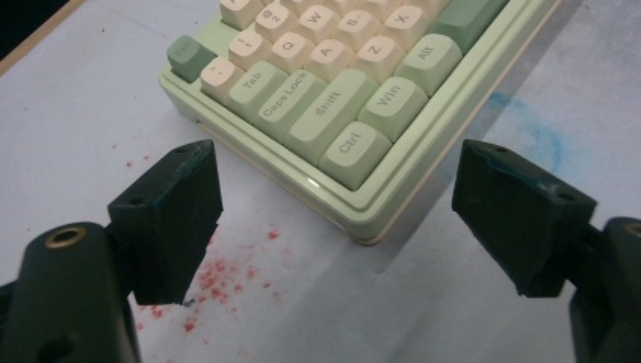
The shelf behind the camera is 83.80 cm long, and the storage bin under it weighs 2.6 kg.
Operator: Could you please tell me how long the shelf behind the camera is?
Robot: The shelf behind the camera is 83.80 cm long.
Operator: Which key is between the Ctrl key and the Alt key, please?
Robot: The Win key
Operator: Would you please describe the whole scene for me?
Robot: A pale green keyboard with cream and green keys sits at an angle on a whitish surface. Black gripper fingers reach in from the left and right edges. The surface has scattered red specks on the left and a faint blue smudge on the right.
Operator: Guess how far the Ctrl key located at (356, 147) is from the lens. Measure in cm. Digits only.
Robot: 11.5
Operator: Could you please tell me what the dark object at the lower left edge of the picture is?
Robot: It is one of the black fingers of the gripper.
